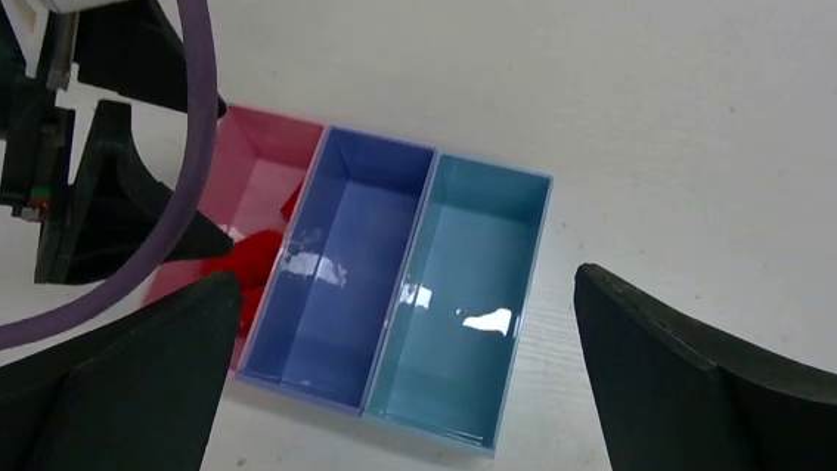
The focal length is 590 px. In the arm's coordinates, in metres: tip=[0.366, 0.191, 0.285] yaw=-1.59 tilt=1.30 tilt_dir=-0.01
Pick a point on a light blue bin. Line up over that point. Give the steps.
Light blue bin: at (442, 381)
Going straight down, the gripper lands at: (443, 397)
Gap right in the image ≈ 0.000 m
Gap up in the image ≈ 0.010 m
Image right, in the arm's axes = (cos(yaw), sin(yaw)) = (cos(-1.59), sin(-1.59)) = (-0.019, -1.000)
Image up, in the arm's axes = (-sin(yaw), cos(yaw)) = (1.000, -0.019)
Move = gap right * image right + gap up * image up = 0.000 * (-0.019, -1.000) + 0.010 * (1.000, -0.019) = (0.010, 0.000) m
Target = tip + move = (0.366, 0.191) + (0.010, 0.000) = (0.376, 0.191) m
Length of the move = sqrt(0.010^2 + 0.000^2) = 0.010 m
Lined up to begin with (within 0.02 m)? 0.010 < 0.02, so yes
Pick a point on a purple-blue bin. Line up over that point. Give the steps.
Purple-blue bin: at (313, 344)
Going straight down, the gripper lands at: (443, 397)
Gap right in the image ≈ -0.088 m
Gap up in the image ≈ 0.035 m
Image right, in the arm's axes = (cos(yaw), sin(yaw)) = (cos(-1.59), sin(-1.59)) = (-0.019, -1.000)
Image up, in the arm's axes = (-sin(yaw), cos(yaw)) = (1.000, -0.019)
Move = gap right * image right + gap up * image up = -0.088 * (-0.019, -1.000) + 0.035 * (1.000, -0.019) = (0.037, 0.087) m
Target = tip + move = (0.366, 0.191) + (0.037, 0.087) = (0.403, 0.278) m
Length of the move = sqrt(0.037^2 + 0.087^2) = 0.095 m
Lined up to begin with (within 0.02 m)? 0.095 >= 0.02, so no
